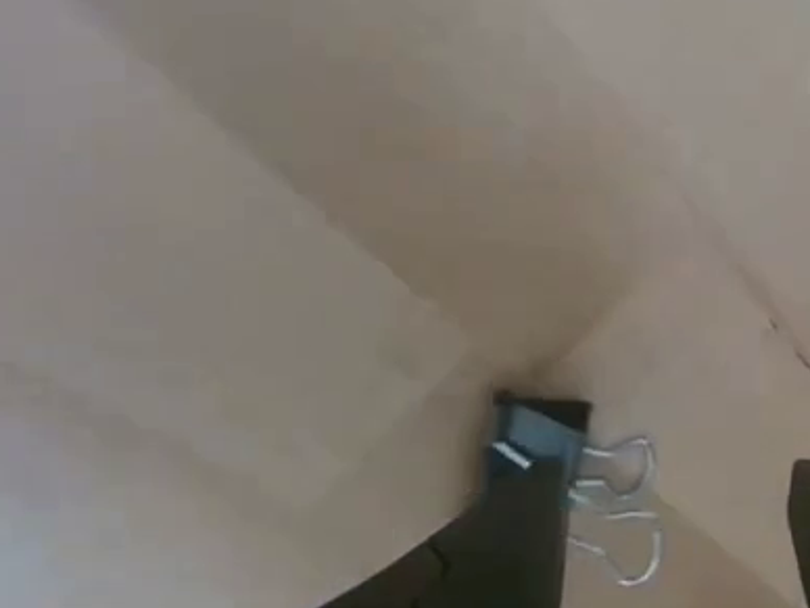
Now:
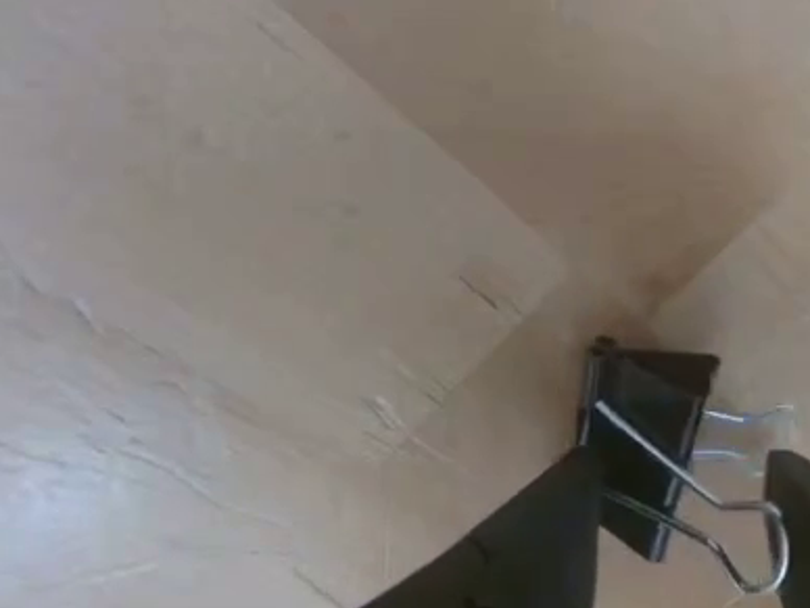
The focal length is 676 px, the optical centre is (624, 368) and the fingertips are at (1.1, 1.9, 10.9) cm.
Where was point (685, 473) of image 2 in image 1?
[574, 493]
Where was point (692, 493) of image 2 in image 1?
[582, 509]
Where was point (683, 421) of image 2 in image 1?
[567, 453]
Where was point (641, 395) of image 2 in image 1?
[534, 434]
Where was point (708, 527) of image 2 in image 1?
[594, 536]
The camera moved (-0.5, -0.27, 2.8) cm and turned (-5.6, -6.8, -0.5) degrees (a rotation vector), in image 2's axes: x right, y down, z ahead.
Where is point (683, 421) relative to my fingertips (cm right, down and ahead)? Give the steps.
In image 1: (567, 453)
Lens distortion: small
With the camera's turn undone = (567, 453) rotated by (5.6, 6.8, 0.5) degrees = (647, 386)
Disparity in x = 647 - 683 = -36 px
Pixels from centre = 647 - 624 = 23 px
Depth = (focal length * move right - pixels from centre * move ahead) / disparity = (676 * (-0.5) - 23 * 2.8) / (-36) = (-338 - 64.4) / (-36) = -402.4 / (-36) = 11.2 cm
Right of the camera = (x - centre x) * depth / focal length = (683 - 624) * 11.2 / 676 = 1.0 cm
Down from the camera = (y - centre y) * depth / focal length = (421 - 368) * 11.2 / 676 = 0.9 cm
Offset = (right, down, depth) - fingertips = (1.0, 0.9, 11.2) - (1.1, 1.9, 10.9) = (-0.1, -1.0, 0.3) cm
Is that point where the fingertips would close? maybe
